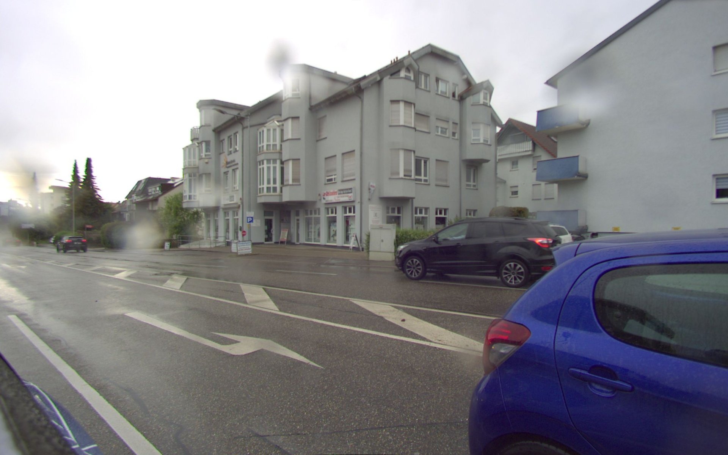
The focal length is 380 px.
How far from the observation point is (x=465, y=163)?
90.9 feet

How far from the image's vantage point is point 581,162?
19.2m

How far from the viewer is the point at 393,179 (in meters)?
22.2

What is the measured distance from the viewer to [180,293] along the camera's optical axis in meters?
9.16

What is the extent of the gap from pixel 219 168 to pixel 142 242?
12619 mm

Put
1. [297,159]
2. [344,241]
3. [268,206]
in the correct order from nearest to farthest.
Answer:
1. [344,241]
2. [297,159]
3. [268,206]

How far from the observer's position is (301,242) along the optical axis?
27.9m

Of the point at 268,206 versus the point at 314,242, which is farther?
the point at 268,206

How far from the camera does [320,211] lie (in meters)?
30.6

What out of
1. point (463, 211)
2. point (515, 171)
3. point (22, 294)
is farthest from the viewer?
point (515, 171)

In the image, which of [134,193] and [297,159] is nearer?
[297,159]

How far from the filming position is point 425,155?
2516 centimetres

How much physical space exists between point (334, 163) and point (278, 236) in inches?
342

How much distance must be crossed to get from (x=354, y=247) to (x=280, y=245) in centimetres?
846

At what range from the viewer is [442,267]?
9992mm

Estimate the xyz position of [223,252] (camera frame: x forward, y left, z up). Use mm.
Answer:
(25426, 9070, -1724)

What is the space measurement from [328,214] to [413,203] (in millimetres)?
5764

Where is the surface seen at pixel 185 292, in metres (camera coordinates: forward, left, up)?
(9.18, 4.18, -1.57)

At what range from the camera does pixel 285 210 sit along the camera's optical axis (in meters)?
30.0

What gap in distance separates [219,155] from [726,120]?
106 feet

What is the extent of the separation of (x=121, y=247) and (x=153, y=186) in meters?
26.7

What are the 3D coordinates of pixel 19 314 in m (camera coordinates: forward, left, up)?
(7.19, 6.44, -1.63)

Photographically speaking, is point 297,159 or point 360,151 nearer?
point 360,151
